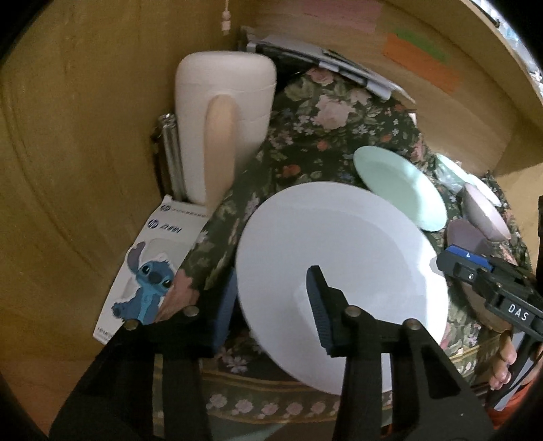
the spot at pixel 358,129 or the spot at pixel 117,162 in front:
spot at pixel 117,162
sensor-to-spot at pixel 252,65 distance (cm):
11.7
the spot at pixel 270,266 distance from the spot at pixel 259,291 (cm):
2.2
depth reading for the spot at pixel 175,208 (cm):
17.8
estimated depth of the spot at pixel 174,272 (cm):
13.2
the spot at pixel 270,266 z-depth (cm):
14.4
